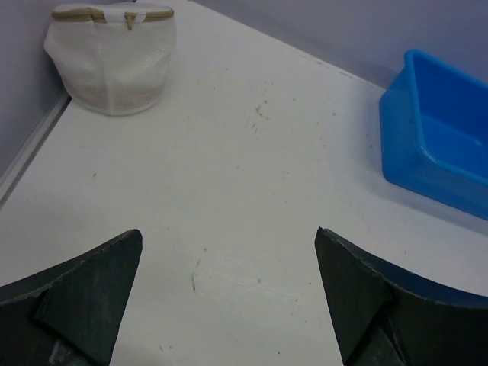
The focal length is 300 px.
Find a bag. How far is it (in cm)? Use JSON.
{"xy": [109, 51], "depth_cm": 39.0}
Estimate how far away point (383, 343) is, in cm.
8.1
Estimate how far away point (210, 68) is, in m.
0.60
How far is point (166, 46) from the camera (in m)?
0.44
